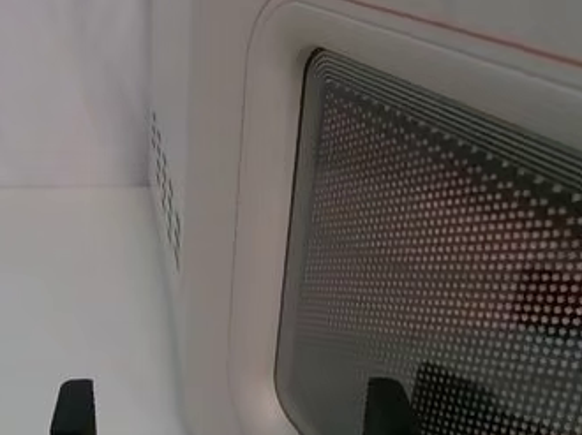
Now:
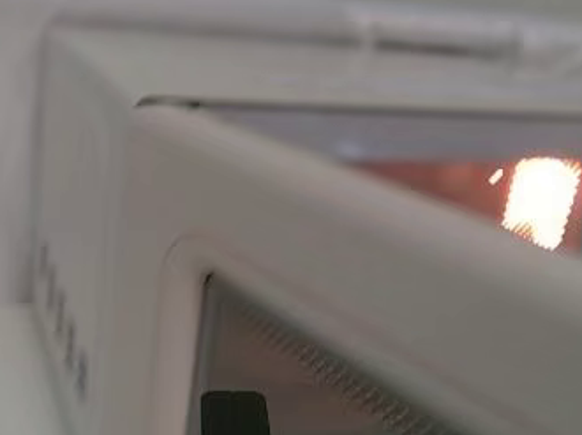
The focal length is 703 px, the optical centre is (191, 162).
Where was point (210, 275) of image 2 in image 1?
[314, 53]
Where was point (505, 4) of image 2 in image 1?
out of view
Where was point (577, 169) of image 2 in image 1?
out of view
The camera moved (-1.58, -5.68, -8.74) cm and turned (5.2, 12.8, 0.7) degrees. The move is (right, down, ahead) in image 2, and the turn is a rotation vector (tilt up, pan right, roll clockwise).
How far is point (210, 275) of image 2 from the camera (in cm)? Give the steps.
Same point in image 1: (314, 53)
Lens distortion: small
Corrected for the turn = (314, 53) rotated by (-5.2, -12.8, -0.7) degrees = (154, 118)
Disparity in y = 118 - 275 = -157 px
Pixels from centre = 118 - 162 = -44 px
Depth = (focal length × move down - pixels from centre × move ahead) / disparity = (703 × (-5.68) - (-44) × (-8.74)) / (-157) = (-3993.04 - 384.56) / (-157) = -4377.6 / (-157) = 27.9 cm
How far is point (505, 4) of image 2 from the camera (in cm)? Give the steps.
Same point in image 1: out of view, so can't triangulate
Depth ≈ 85.6 cm
